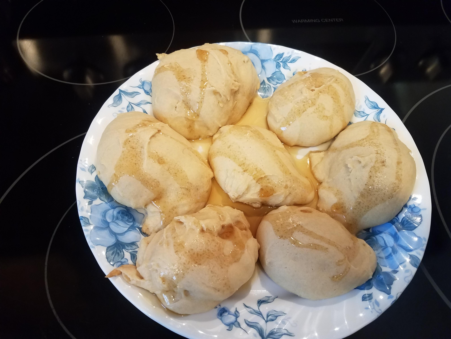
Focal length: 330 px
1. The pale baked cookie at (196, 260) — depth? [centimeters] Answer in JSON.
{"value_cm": 23.3}
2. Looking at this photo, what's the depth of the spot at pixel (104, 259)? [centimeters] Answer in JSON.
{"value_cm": 24.7}
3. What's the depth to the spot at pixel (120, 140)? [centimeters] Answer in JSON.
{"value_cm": 26.6}
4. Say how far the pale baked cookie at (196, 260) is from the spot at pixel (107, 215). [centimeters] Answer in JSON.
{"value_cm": 8.7}
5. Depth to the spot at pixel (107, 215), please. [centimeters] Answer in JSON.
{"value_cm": 26.5}
